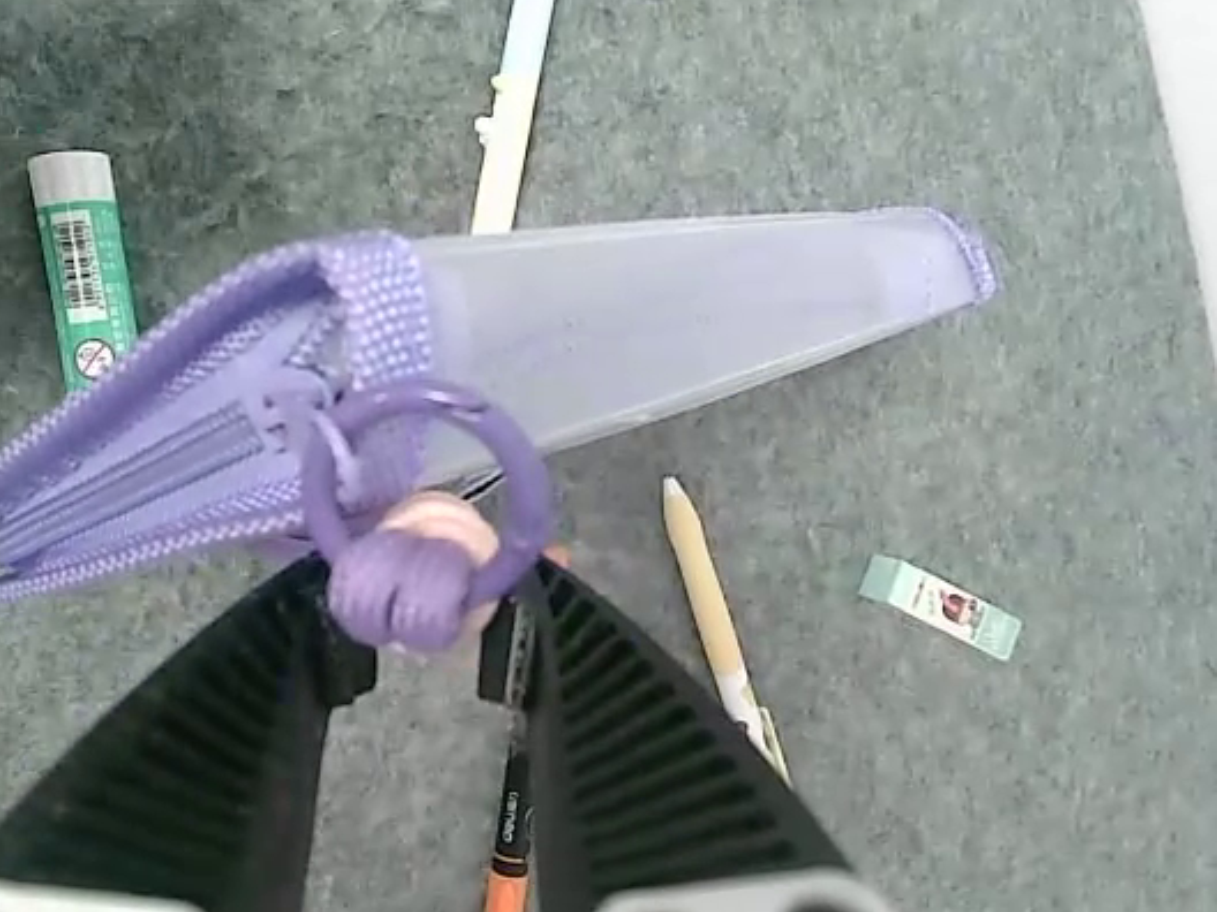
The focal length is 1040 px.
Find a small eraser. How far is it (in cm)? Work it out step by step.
Pixel: (936, 606)
Endpoints: (864, 569), (1016, 641)
Apparent size = sqrt((1016 - 864)^2 + (641 - 569)^2) = 168 px
Physical size: about 6.0 cm
Depth = focal length * physical size / apparent size = 1040 * 6.0 / 168 = 37.1 cm
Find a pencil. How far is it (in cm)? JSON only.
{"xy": [713, 593], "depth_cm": 33.2}
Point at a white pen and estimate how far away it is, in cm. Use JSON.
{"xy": [524, 42], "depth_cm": 30.3}
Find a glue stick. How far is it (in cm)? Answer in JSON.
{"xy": [81, 259], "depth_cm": 25.7}
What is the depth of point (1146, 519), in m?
0.400
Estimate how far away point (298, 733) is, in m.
0.097
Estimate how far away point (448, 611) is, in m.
0.103
